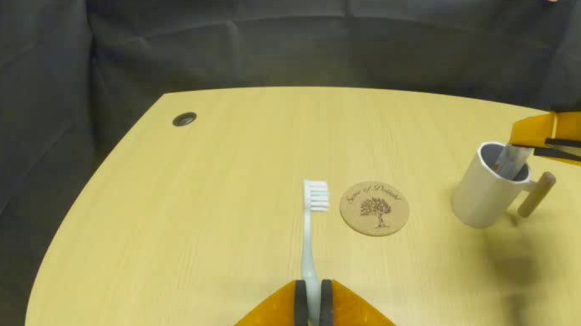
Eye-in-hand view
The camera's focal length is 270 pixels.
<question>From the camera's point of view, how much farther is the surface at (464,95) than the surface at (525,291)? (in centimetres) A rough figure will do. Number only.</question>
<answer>46</answer>
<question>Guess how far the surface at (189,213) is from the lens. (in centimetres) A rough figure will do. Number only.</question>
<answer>45</answer>
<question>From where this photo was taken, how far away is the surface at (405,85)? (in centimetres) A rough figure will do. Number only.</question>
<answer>72</answer>
